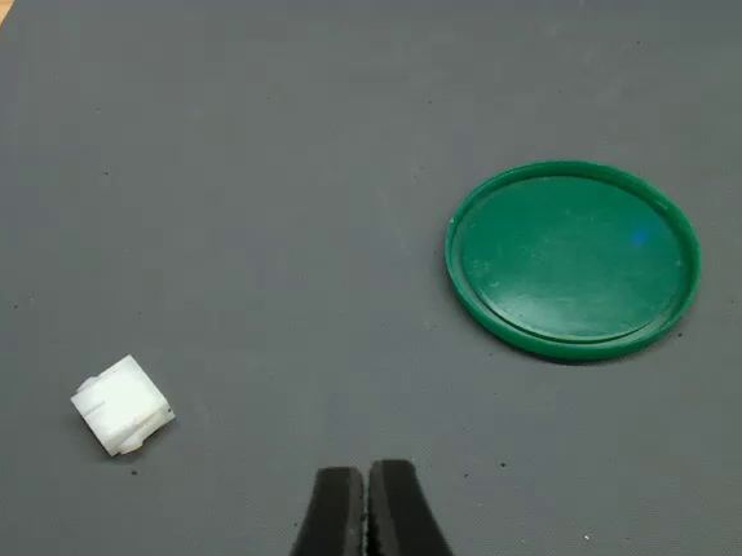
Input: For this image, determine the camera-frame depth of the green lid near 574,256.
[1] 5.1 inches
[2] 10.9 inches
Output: [2] 10.9 inches
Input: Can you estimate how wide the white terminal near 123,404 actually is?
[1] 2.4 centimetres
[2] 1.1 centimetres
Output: [1] 2.4 centimetres
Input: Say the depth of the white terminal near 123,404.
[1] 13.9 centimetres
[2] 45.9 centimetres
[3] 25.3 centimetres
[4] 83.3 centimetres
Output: [3] 25.3 centimetres
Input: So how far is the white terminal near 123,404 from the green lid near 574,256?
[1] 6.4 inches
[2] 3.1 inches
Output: [1] 6.4 inches
